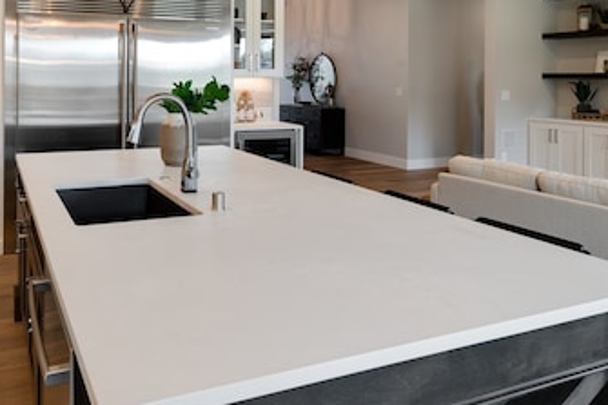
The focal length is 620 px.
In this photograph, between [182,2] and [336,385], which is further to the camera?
[182,2]

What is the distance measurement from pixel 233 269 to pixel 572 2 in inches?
315

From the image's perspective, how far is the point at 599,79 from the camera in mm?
7679

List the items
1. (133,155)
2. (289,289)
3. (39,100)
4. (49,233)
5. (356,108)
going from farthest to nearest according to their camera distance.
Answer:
(356,108)
(39,100)
(133,155)
(49,233)
(289,289)

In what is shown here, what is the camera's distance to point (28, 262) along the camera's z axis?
2383mm

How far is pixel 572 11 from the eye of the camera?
318 inches

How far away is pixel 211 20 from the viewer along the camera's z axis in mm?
4986

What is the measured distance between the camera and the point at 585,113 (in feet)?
25.7

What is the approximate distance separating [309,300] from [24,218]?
6.02 feet

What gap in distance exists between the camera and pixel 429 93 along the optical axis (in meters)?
8.94

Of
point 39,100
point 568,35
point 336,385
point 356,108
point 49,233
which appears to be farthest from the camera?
point 356,108

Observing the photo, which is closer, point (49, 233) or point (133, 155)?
point (49, 233)

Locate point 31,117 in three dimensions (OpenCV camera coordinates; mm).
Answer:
(-1998, -623, 4388)

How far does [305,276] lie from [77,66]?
383cm

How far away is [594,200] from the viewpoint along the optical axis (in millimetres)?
3144

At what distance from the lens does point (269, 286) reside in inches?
48.7

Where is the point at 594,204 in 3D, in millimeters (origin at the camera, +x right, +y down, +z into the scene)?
(1371, -1, 3123)

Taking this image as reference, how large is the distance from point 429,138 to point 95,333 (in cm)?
841

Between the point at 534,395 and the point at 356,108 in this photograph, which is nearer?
the point at 534,395

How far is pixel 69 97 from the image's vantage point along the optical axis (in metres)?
4.51

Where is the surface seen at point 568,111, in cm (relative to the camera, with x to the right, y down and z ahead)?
(337, -118, 829)

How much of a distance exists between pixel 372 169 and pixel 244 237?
734cm

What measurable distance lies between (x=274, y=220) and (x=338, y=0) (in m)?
9.05
